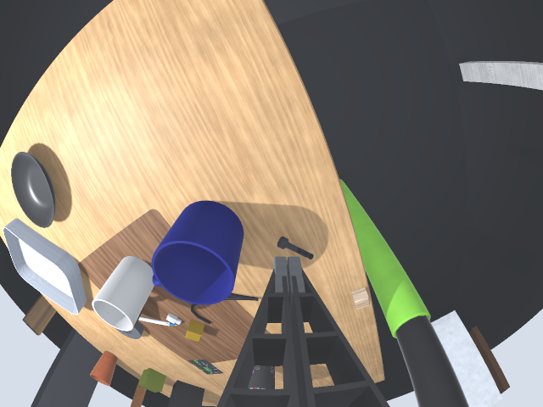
Between the plug @ (173, 319) and the bolt @ (284, 243), the one that lies farther from the camera is the plug.
A straight line from the plug @ (173, 319) to the mug @ (196, 264) would be 7 inches long.
The z-distance from the camera to the pen @ (156, 321) is 15 inches.
The mug @ (196, 264) has a depth from the camera of 11 inches.
Along the camera's viewing axis, the bowl @ (33, 189) is 11 inches out.
